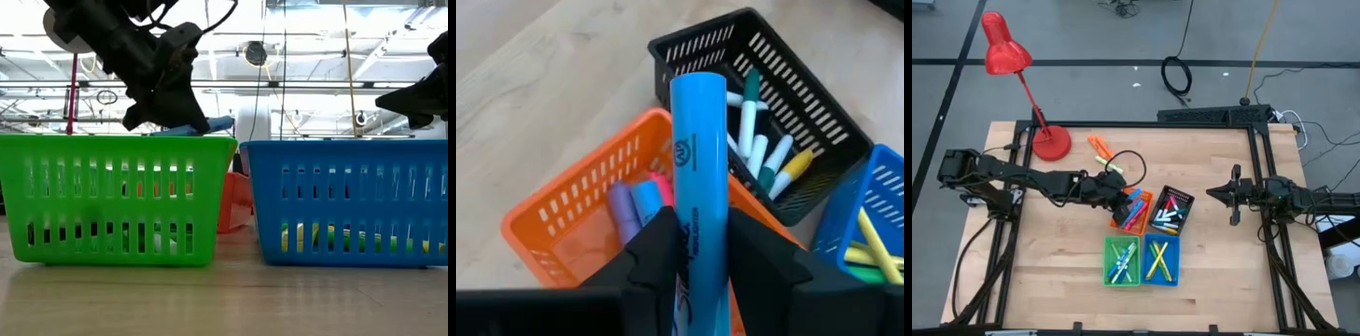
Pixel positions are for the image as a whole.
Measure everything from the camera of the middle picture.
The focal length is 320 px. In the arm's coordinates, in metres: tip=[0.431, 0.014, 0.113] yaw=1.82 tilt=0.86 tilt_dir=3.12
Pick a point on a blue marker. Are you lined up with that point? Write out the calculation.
Blue marker: pixel (699, 132)
Spot straight below the gripper: (696, 219)
Offset right in the picture ≈ -0.009 m
Offset up in the picture ≈ 0.017 m
Picture right, in the arm's axes = (cos(yaw), sin(yaw)) = (cos(1.82), sin(1.82)) = (-0.247, 0.969)
Picture up, in the arm's axes = (-sin(yaw), cos(yaw)) = (-0.969, -0.247)
Move = offset right × picture right + offset up × picture up = -0.009 × (-0.247, 0.969) + 0.017 × (-0.969, -0.247) = (-0.014, -0.013) m
New position = tip + move = (0.431, 0.014) + (-0.014, -0.013) = (0.417, 0.001) m
Distance to move = √((-0.014)² + (-0.013)²) = 0.019 m
Lined up (within 0.02 m)? 0.019 < 0.02, so yes
